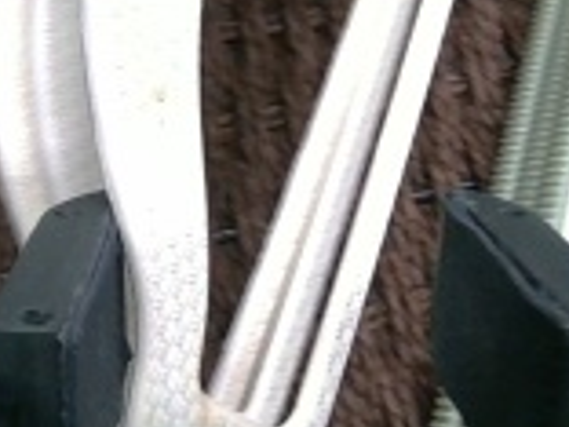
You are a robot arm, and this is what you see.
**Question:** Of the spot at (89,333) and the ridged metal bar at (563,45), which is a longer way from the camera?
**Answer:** the ridged metal bar at (563,45)

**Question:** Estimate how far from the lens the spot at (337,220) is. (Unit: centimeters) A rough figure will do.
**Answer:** 14 centimeters

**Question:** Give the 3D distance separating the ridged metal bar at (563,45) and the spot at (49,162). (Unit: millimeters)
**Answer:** 153 millimeters

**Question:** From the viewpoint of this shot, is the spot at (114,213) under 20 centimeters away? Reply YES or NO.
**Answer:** YES

